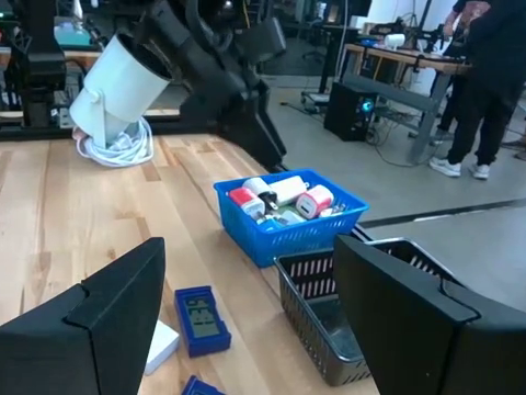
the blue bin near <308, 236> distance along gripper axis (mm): 247
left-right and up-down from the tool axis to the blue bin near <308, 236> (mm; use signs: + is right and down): (80, 117)
